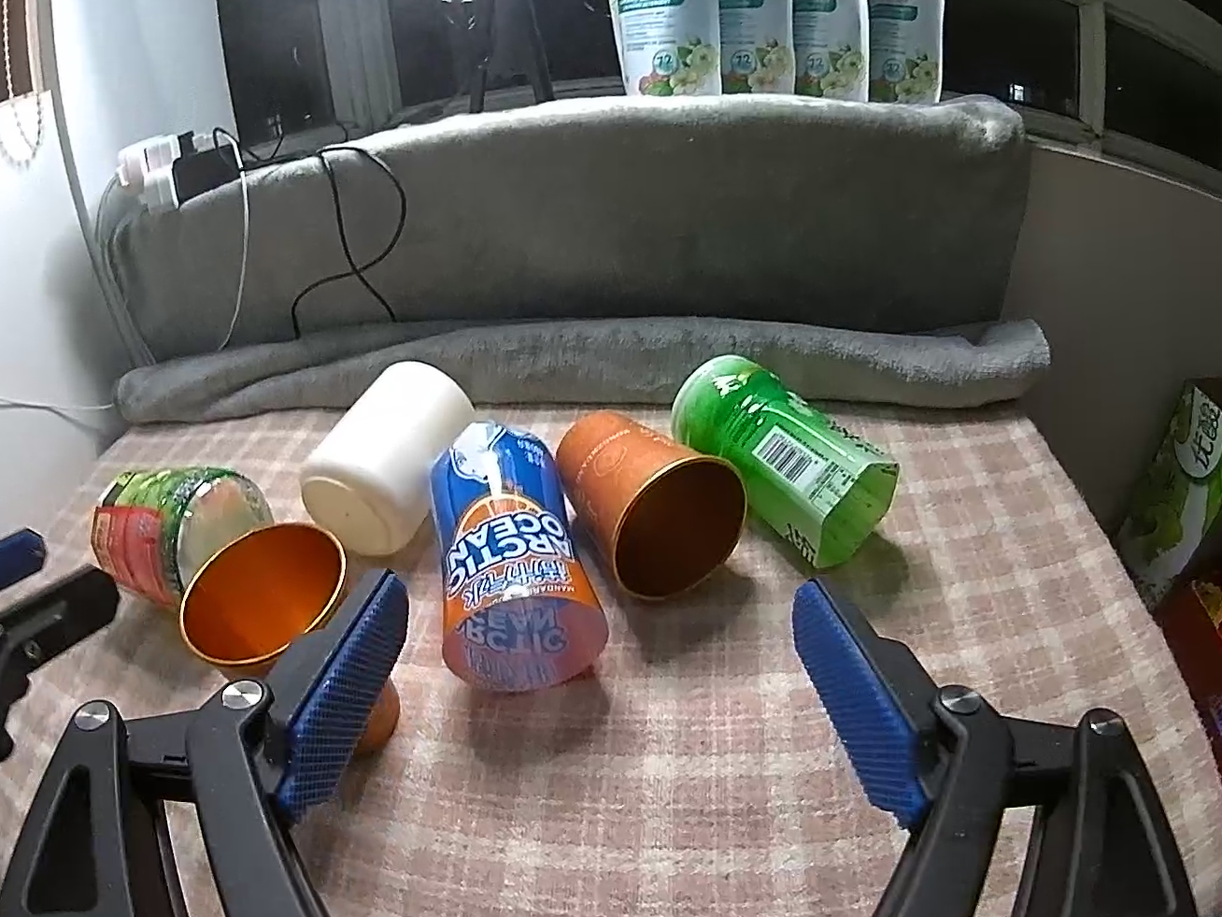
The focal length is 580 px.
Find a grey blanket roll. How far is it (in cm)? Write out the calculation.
Pixel: (575, 360)
Opposite edges: (583, 319), (585, 404)
Span in the image = √((585 - 583)² + (404 - 319)²) = 85 px
Physical span ≈ 5.8 cm
Depth = focal length × physical span / span in the image = 580 × 5.8 / 85 = 39.6 cm
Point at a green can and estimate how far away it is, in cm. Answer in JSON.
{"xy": [789, 458], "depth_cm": 25.2}
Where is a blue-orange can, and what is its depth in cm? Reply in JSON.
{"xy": [514, 575], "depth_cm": 20.1}
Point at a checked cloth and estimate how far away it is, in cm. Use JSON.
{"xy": [687, 771], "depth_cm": 18.6}
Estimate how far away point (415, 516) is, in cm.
28.6
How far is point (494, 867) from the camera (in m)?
0.160
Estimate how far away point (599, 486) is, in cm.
25.2
